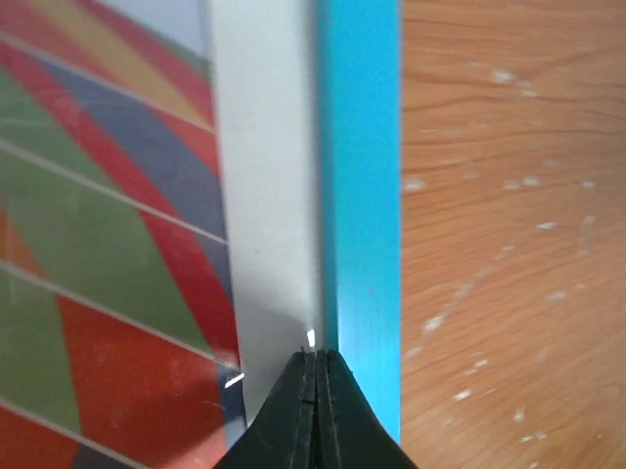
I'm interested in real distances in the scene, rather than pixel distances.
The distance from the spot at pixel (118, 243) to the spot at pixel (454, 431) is 0.15 m.
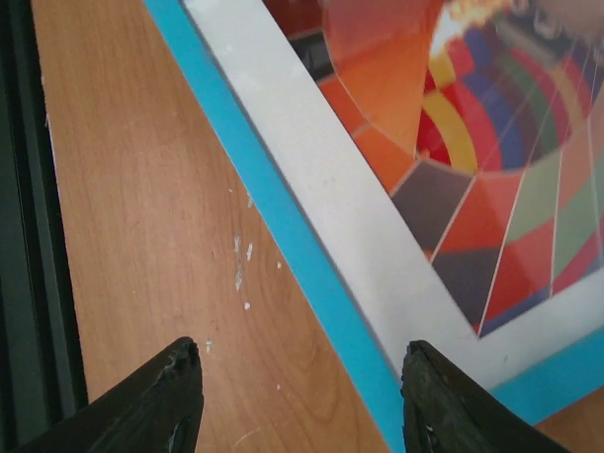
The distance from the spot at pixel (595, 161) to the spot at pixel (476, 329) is 0.12 m.
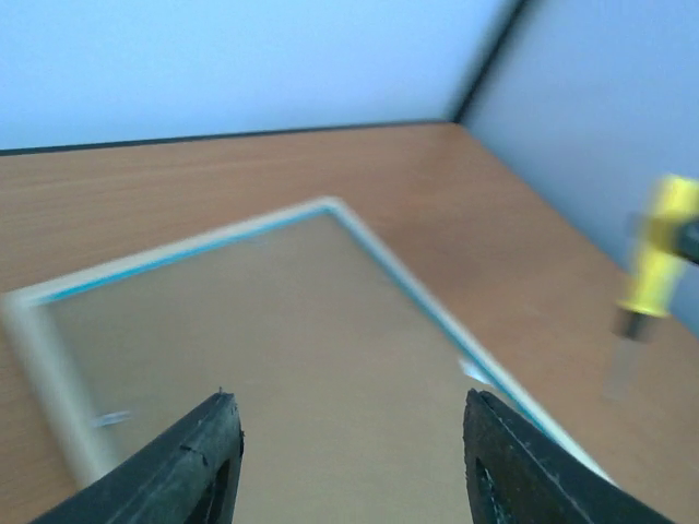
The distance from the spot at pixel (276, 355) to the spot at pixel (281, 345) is 0.01 m.
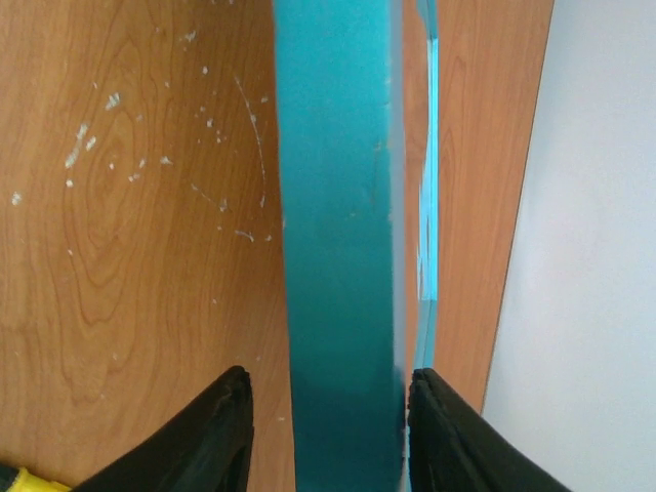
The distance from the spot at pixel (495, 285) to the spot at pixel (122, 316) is 0.53 m.
